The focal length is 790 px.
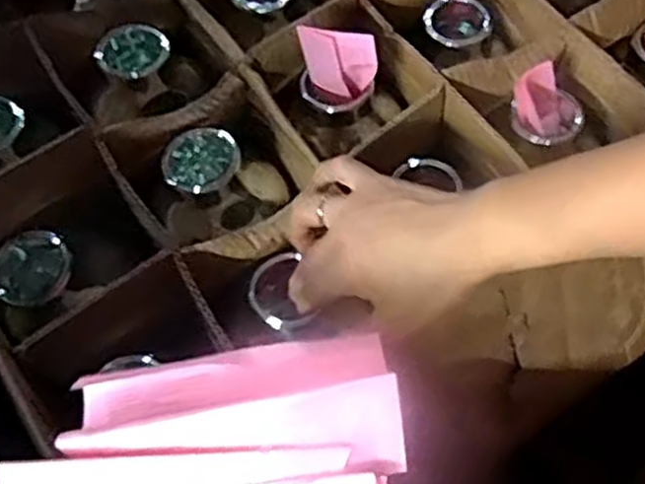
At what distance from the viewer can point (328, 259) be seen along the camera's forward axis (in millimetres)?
456

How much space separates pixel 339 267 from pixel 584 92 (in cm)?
27.7

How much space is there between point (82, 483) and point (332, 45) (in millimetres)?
333

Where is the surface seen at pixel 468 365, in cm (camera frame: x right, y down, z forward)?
(10.6, 8.9, 55.5)

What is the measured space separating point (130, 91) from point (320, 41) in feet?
0.498

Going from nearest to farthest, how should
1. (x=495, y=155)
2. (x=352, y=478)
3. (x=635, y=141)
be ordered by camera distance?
(x=352, y=478)
(x=635, y=141)
(x=495, y=155)

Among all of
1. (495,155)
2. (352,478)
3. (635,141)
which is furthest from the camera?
(495,155)

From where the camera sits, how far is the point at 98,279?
55.6 centimetres

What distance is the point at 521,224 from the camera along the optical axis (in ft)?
1.313

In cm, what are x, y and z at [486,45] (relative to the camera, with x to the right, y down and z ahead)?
(13.3, -15.7, 62.1)

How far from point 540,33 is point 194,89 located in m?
0.274

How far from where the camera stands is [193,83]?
2.086 feet

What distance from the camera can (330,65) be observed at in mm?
561

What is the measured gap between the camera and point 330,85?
1.900 ft

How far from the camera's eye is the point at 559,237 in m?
0.393

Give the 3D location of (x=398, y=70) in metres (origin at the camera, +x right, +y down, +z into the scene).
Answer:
(0.061, -0.133, 0.611)

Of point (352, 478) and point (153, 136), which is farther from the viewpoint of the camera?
point (153, 136)

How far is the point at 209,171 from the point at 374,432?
27.0cm

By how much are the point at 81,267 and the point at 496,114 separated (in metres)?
0.308

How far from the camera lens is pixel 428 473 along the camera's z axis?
57.7 centimetres

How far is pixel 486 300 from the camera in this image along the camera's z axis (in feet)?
1.694
